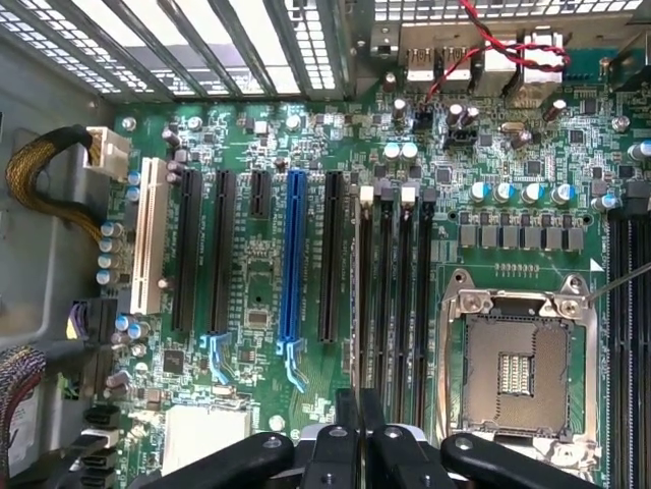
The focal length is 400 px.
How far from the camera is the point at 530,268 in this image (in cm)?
20.4

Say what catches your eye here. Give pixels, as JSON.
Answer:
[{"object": "ram", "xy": [356, 305]}]

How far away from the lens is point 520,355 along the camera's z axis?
0.20 meters

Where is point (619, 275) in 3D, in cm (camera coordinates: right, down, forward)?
(14.6, 1.3, 19.5)

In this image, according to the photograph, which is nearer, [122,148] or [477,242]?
[477,242]

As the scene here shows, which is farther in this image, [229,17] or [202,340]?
[202,340]

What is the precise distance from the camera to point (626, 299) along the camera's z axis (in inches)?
7.67

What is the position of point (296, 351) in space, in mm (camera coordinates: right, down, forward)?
(-15, 55, 213)

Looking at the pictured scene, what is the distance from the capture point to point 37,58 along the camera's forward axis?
0.627 ft

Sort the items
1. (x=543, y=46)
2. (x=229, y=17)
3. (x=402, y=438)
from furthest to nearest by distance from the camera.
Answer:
1. (x=543, y=46)
2. (x=229, y=17)
3. (x=402, y=438)

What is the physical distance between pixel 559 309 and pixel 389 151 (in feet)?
0.38

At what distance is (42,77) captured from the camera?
19.9 cm

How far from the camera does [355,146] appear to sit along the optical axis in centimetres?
22.2

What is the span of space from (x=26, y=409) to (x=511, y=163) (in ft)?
0.92

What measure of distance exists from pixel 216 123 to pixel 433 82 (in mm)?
124

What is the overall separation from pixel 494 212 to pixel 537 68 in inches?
2.74

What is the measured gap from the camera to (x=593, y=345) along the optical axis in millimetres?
197

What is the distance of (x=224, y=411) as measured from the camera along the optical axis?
0.22 metres
